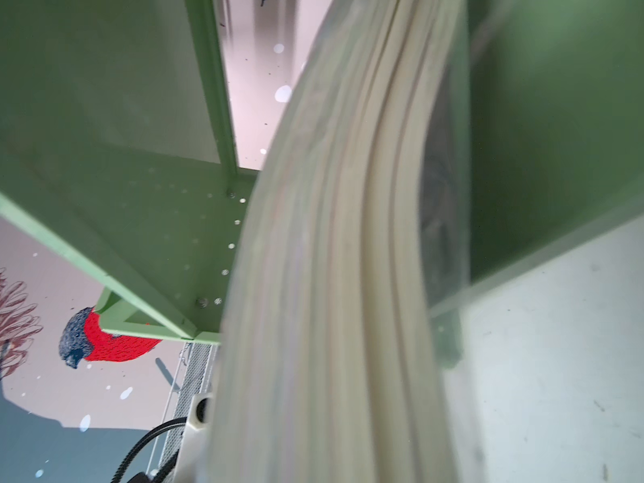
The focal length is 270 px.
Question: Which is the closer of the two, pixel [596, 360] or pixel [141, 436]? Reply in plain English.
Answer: In this photo, of pixel [596, 360] and pixel [141, 436], the one closer to the camera is pixel [596, 360].

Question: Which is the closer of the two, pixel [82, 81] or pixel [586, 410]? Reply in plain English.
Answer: In this photo, of pixel [82, 81] and pixel [586, 410], the one closer to the camera is pixel [82, 81].

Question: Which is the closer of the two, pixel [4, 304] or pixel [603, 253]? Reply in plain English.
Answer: In this photo, of pixel [4, 304] and pixel [603, 253], the one closer to the camera is pixel [603, 253].

